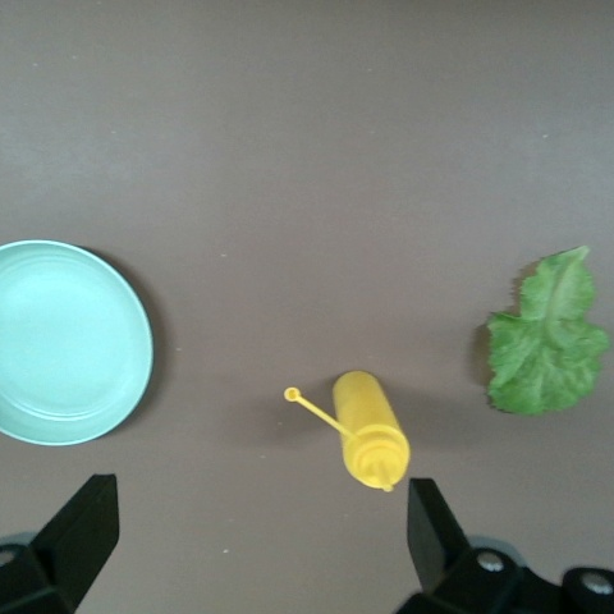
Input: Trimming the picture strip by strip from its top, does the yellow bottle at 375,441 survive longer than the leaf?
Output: yes
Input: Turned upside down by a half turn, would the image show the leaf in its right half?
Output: no
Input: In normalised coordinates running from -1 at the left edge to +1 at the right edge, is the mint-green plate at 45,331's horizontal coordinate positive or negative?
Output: negative
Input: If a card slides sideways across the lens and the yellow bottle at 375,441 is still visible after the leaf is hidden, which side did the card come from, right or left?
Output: right
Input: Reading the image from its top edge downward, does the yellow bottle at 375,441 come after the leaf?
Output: yes
